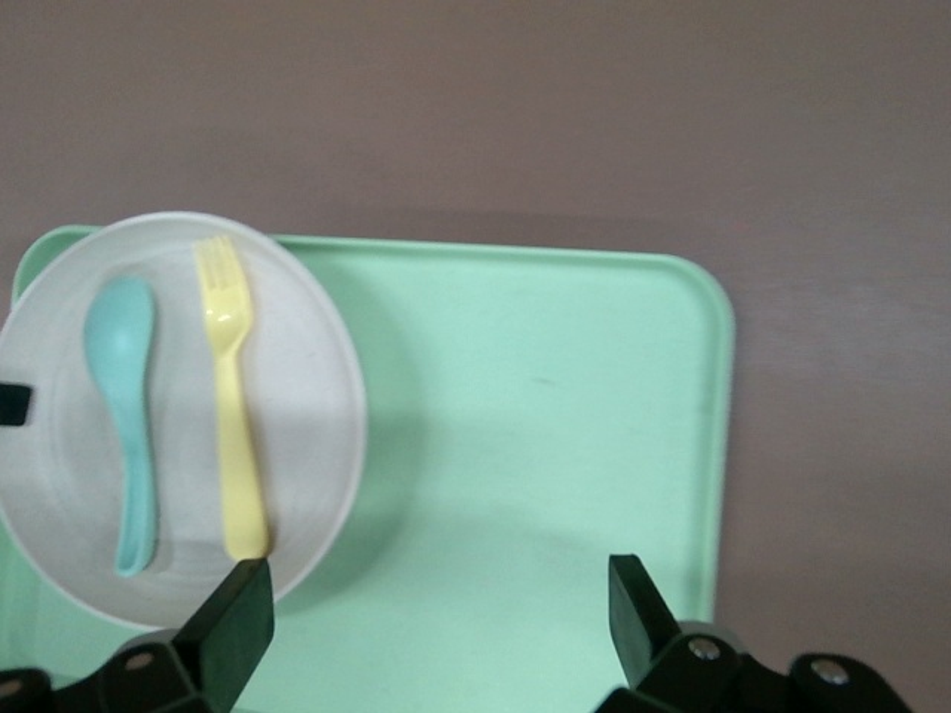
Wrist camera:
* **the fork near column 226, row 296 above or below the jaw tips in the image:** above
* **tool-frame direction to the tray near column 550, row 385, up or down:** up
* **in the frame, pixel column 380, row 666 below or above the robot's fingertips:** below
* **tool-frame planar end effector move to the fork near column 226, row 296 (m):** left by 0.117; up by 0.076
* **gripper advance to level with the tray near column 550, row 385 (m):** 0.117
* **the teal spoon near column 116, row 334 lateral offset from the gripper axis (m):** left by 0.175
